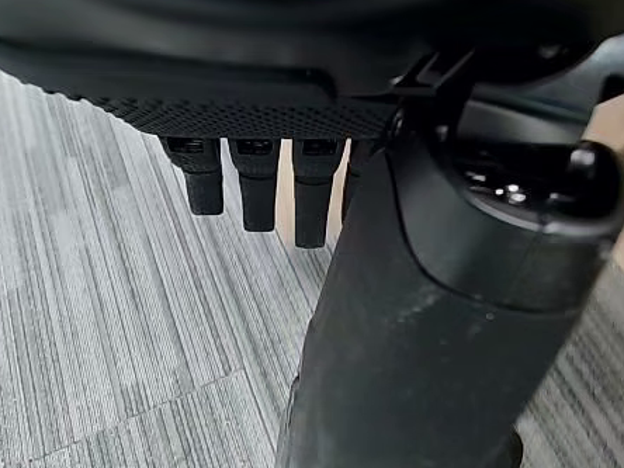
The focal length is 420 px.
Question: farther from camera: the surface at x=301, y=82 than the surface at x=69, y=217? Reply YES or NO.
Answer: NO.

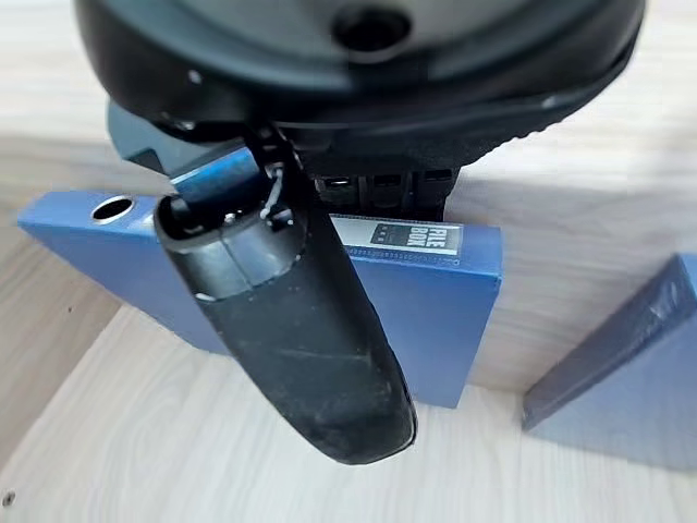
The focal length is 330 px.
Question: farther from camera: the surface at x=162, y=382 than the surface at x=374, y=382? Reply YES or NO.
Answer: YES.

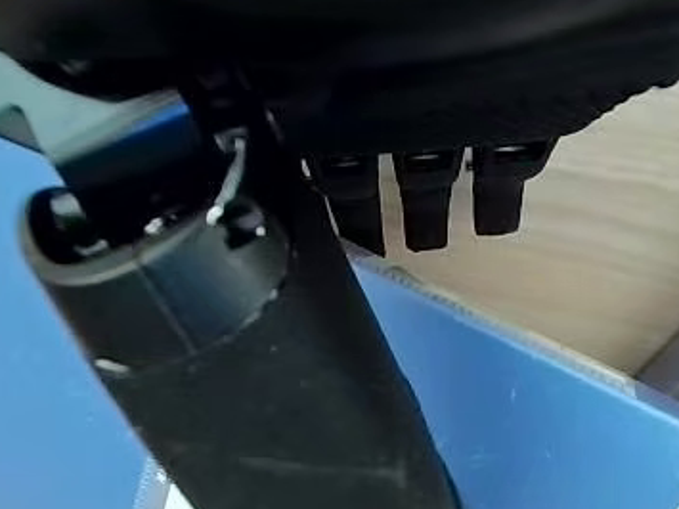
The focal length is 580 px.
Question: farther from camera: the surface at x=490, y=429 than the surface at x=408, y=452? Reply YES or NO.
Answer: YES.

